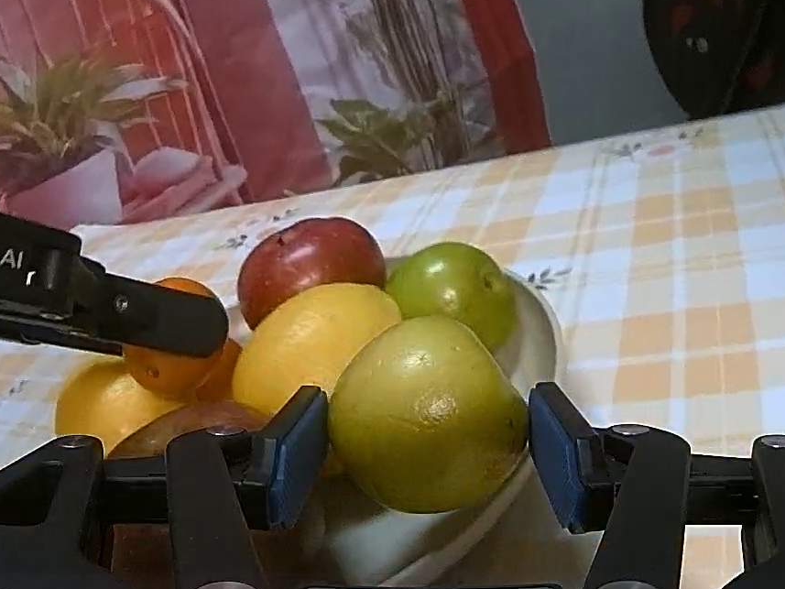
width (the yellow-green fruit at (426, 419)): 37 mm.
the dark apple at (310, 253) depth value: 247 mm.
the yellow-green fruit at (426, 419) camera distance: 121 mm.
